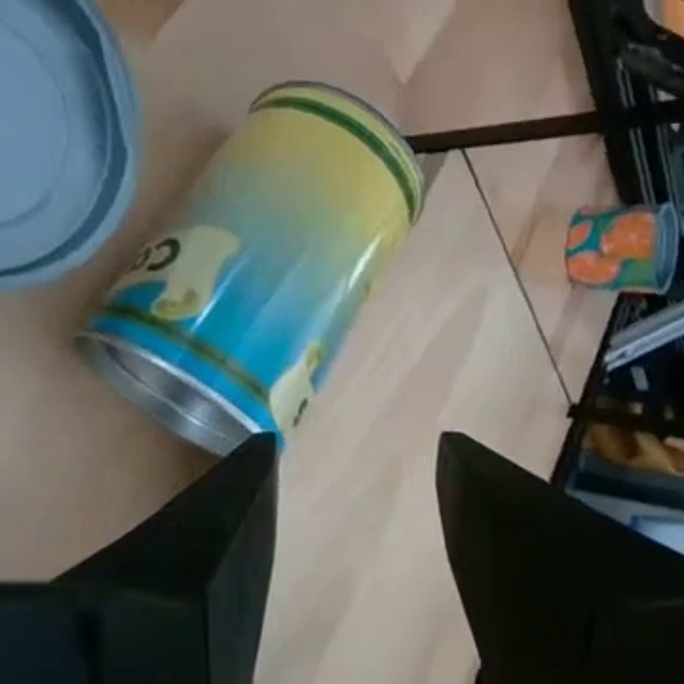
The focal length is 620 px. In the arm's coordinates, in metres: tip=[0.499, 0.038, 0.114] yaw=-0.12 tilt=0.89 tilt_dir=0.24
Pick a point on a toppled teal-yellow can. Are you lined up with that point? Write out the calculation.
Toppled teal-yellow can: at (253, 266)
Where the gripper would land if lowered vertically: (50, 395)
Error right in the picture ≈ 0.025 m
Error up in the picture ≈ 0.036 m
Picture right, in the arm's axes = (cos(yaw), sin(yaw)) = (cos(-0.12), sin(-0.12)) = (0.993, -0.120)
Picture up, in the arm's axes = (-sin(yaw), cos(yaw)) = (0.120, 0.993)
Move = error right · picture right + error up · picture up = 0.025 · (0.993, -0.120) + 0.036 · (0.120, 0.993) = (0.029, 0.033) m
Target = tip + move = (0.499, 0.038) + (0.029, 0.033) = (0.528, 0.071) m
Distance to move = √(0.029² + 0.033²) = 0.044 m
Lined up (within 0.02 m)? 0.044 ≥ 0.02, so no
